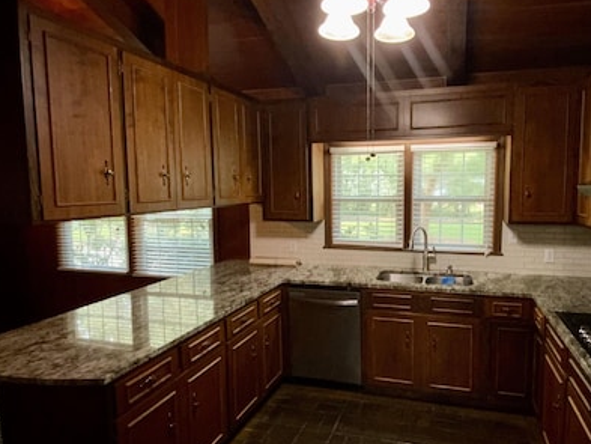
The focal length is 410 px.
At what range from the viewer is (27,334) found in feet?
7.56

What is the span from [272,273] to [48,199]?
1.95 m

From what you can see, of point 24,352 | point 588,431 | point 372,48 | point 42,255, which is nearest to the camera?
point 588,431

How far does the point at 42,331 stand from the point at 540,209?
3338 mm

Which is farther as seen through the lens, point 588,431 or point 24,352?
point 24,352

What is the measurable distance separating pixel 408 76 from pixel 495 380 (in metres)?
2.56

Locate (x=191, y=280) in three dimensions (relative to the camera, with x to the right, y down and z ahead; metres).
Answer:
(-0.82, 0.48, 3.54)

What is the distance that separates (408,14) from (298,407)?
9.23 ft

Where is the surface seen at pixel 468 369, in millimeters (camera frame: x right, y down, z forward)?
(1333, 1125, 2957)

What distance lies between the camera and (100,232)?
496 centimetres

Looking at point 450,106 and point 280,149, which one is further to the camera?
point 280,149

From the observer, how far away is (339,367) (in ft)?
11.0

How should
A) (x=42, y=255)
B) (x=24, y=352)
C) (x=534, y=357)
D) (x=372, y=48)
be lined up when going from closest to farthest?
(x=24, y=352) < (x=534, y=357) < (x=372, y=48) < (x=42, y=255)

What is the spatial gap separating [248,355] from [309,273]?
926 millimetres

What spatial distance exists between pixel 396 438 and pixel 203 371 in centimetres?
137

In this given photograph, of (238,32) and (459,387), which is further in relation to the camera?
(238,32)

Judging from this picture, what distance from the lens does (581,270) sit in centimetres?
308

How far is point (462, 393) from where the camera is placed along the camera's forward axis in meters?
2.98

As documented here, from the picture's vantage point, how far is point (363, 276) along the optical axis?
3451 millimetres

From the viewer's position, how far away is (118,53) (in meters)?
2.42

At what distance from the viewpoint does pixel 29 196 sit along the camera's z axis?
1982mm

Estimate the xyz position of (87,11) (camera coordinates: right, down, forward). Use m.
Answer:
(-1.64, -1.71, 3.58)

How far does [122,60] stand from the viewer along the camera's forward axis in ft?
8.03
